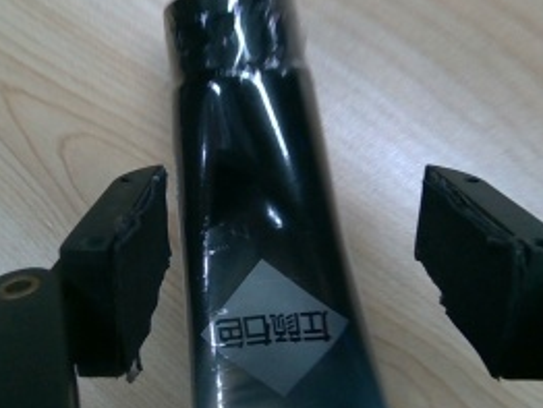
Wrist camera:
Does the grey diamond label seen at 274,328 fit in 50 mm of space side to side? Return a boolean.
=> true
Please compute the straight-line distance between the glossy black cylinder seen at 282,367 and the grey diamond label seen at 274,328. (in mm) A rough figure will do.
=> 9 mm
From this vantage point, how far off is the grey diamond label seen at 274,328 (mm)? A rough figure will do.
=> 109 mm
